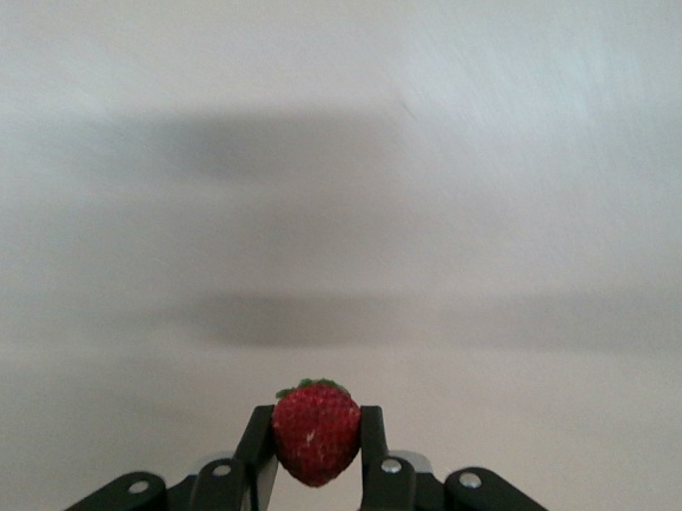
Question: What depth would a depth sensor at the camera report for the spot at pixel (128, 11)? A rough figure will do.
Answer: 0.22 m

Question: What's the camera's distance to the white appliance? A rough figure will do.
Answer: not found

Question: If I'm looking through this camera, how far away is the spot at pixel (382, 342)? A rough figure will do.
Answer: 0.26 m

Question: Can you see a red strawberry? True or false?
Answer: true

